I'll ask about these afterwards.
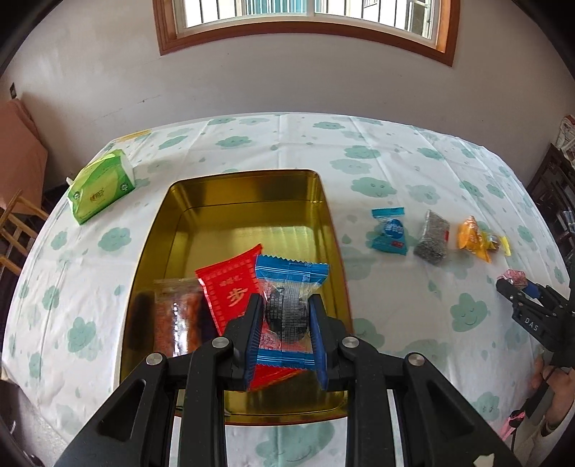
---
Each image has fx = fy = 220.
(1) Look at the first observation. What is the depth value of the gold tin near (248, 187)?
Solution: 249 millimetres
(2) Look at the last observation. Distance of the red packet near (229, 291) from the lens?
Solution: 164 millimetres
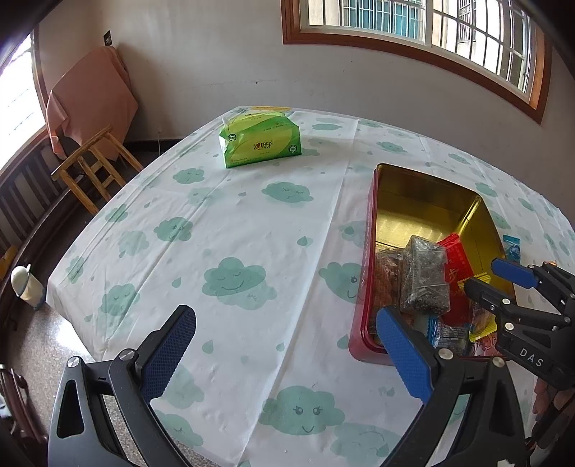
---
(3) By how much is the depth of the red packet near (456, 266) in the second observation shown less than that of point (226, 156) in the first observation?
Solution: 182 millimetres
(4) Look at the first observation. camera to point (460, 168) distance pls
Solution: 350 millimetres
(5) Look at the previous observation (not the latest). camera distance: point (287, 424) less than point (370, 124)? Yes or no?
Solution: yes
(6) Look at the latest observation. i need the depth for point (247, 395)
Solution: 150 millimetres
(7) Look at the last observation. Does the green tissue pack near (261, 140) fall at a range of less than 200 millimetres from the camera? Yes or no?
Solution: no
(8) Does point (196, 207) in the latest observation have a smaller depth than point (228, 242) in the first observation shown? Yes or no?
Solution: no
